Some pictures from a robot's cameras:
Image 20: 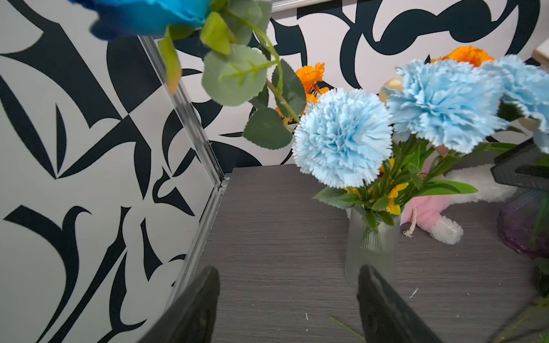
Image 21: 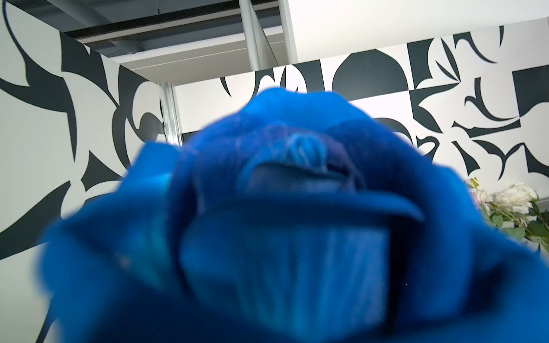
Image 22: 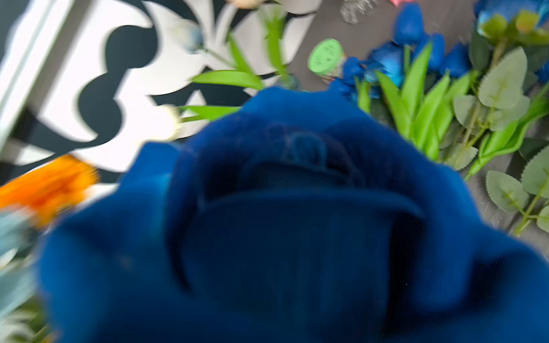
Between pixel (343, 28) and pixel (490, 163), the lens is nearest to pixel (490, 163).
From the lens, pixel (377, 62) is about 27.4 centimeters away.
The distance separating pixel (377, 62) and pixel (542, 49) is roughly 14.9 centimeters.
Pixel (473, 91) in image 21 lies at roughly 62.9 centimeters from the camera.
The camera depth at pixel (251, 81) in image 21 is 64.4 centimeters.
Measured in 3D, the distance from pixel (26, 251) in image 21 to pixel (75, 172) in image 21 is 11.7 centimeters.
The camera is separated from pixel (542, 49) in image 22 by 19.3 centimeters.
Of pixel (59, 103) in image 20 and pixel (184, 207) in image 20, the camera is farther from pixel (184, 207) in image 20.
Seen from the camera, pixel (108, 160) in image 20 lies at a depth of 40.4 centimeters.
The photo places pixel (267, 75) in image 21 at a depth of 64.1 centimeters.
